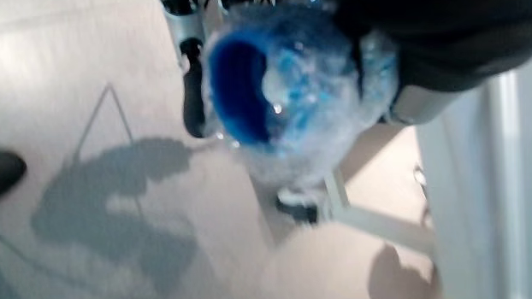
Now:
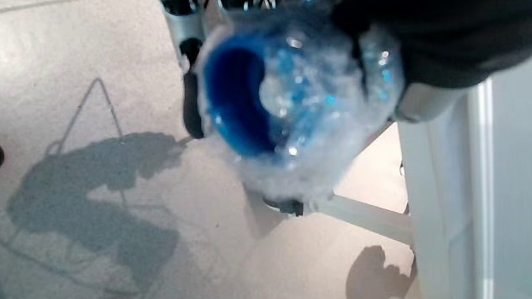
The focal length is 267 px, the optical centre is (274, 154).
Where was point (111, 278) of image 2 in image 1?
[130, 289]
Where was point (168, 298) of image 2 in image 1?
out of view
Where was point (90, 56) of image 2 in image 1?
[108, 67]
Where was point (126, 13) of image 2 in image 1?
[142, 23]
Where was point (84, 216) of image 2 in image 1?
[103, 227]
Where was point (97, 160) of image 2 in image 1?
[115, 170]
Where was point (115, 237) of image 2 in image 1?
[133, 247]
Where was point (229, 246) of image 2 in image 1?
[246, 255]
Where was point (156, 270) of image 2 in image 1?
[174, 281]
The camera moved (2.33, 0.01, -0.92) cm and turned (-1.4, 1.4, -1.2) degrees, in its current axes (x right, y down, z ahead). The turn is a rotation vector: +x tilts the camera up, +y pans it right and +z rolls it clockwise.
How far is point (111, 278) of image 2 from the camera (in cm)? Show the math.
Match in image 1: (130, 289)
Lens distortion: small
Corrected for the turn = (130, 289) rotated by (1.4, -1.4, 1.2) degrees = (120, 280)
Parallax in x = 120 - 111 = 9 px, too small to triangulate
Estimated depth ≈ 52.6 cm
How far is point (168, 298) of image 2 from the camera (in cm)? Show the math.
Match in image 1: out of view, so can't triangulate
Estimated depth ≈ 59.3 cm
